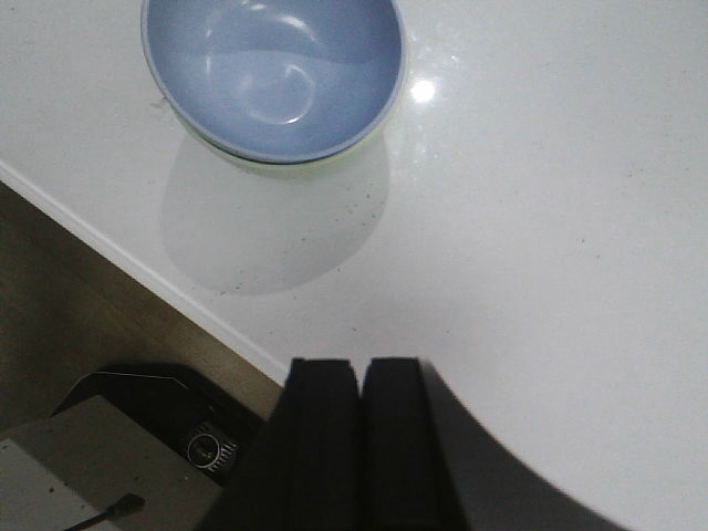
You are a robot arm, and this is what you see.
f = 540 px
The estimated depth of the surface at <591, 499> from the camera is 29.1 cm.
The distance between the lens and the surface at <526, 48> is 36.6 cm.
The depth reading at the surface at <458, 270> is 32.6 cm.
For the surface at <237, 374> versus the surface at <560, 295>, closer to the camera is the surface at <560, 295>.
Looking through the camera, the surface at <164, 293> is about 32.4 cm away.
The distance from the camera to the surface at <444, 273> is 32.5 cm.
